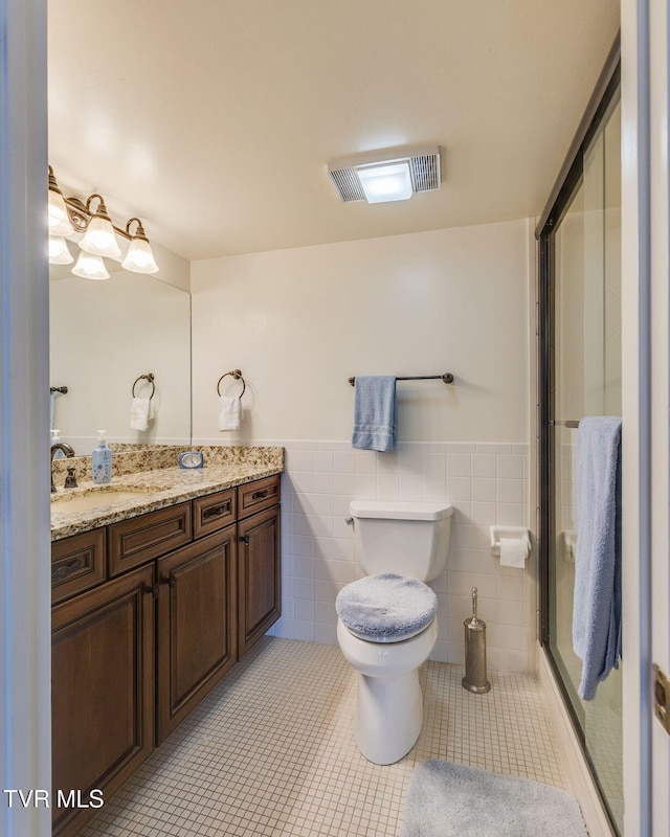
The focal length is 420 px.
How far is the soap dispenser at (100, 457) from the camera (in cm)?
177.8
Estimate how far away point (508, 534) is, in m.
1.937
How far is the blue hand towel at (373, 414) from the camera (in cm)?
203.7
